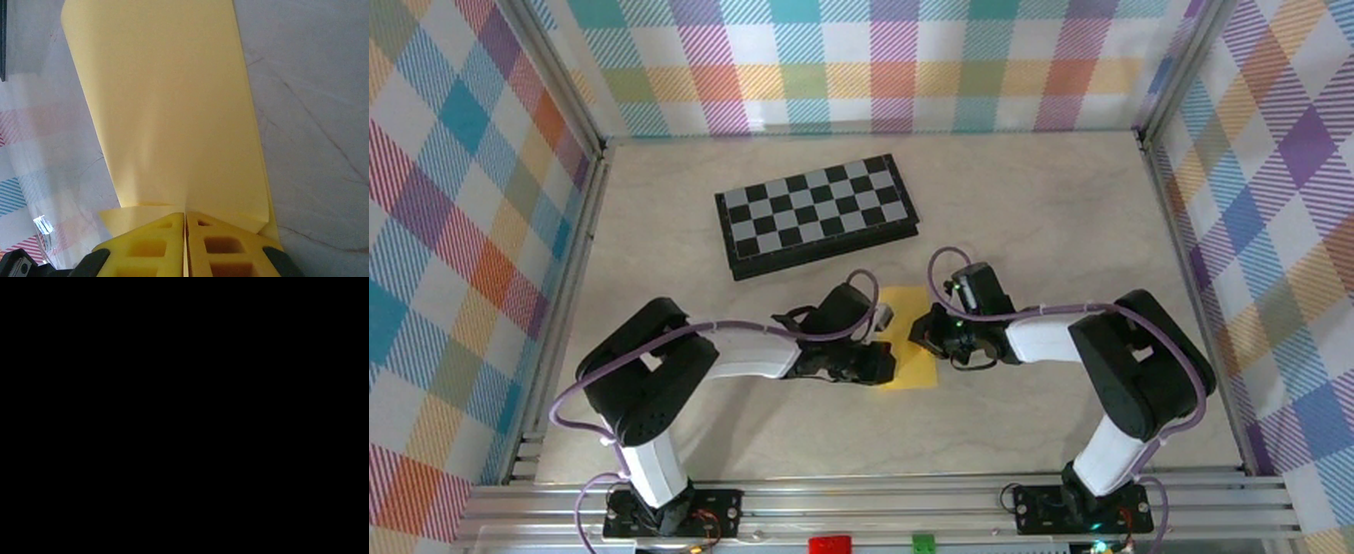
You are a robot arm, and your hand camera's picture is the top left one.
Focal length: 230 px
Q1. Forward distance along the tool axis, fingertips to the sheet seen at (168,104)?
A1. 1.3cm

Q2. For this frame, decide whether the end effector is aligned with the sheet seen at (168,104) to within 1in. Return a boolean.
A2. false

